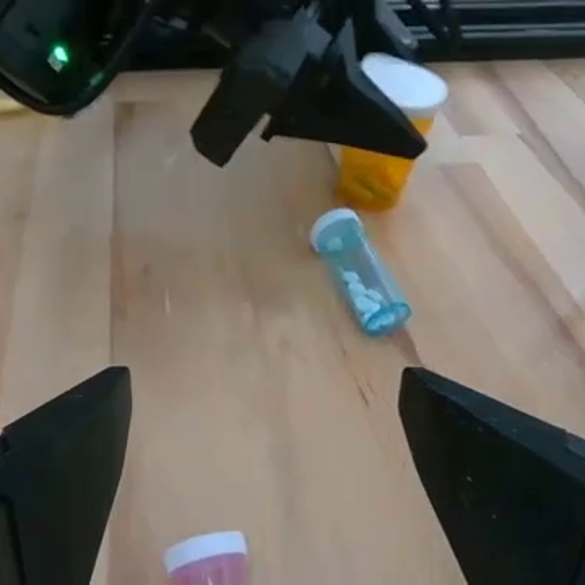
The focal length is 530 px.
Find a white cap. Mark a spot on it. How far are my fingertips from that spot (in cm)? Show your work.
Where the fingertips would meet: pixel (273, 384), depth: about 10.9 cm
White cap: pixel (202, 546), depth: about 16.2 cm
Forward = object depth - fingertip depth = 16.2 - 10.9 = 5.3 cm
Right of the fingertips: about -1.7 cm
Down from the fingertips: about 5.9 cm
Straight-line distance = sqrt(forward^2 + right^2 + down^2) = sqrt(5.3^2 + (-1.7)^2 + 5.9^2) = 8.1 cm
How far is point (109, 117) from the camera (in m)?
0.36
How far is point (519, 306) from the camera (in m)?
0.26
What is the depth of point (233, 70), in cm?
19.0
